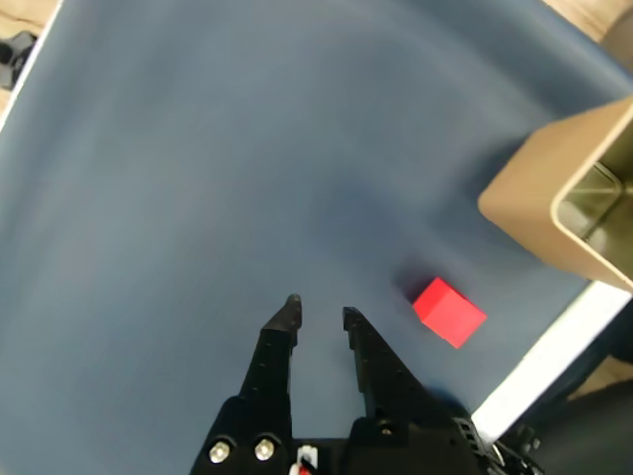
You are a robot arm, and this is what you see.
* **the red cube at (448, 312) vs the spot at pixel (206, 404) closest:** the red cube at (448, 312)
